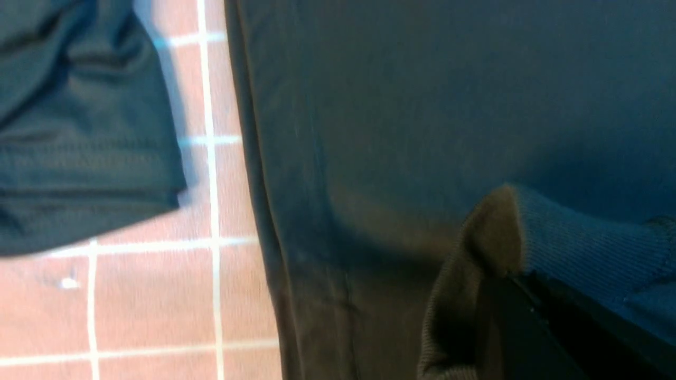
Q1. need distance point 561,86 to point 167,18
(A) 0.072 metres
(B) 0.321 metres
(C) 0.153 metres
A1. C

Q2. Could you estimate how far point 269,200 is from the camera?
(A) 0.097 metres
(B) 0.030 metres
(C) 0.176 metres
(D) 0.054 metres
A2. C

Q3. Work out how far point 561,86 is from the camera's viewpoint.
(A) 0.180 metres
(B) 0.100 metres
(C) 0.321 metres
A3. A

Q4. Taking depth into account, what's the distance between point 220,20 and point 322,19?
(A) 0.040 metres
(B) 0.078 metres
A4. A

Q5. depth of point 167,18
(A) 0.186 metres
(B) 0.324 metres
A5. A

